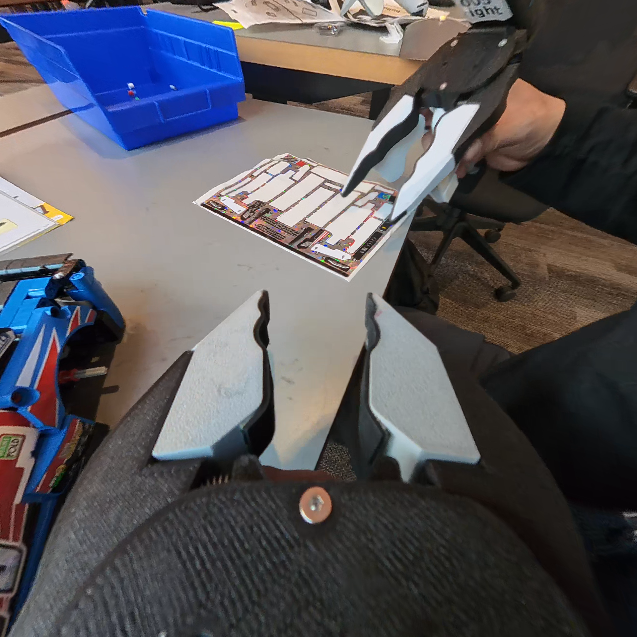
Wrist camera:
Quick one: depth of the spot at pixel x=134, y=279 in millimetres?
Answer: 227
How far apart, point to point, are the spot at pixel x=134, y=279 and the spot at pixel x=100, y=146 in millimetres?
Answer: 294
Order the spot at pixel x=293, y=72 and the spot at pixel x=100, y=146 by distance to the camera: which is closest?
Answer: spot at pixel x=100, y=146
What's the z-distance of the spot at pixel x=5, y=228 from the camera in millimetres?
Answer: 258
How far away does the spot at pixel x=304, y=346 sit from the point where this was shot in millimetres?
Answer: 192
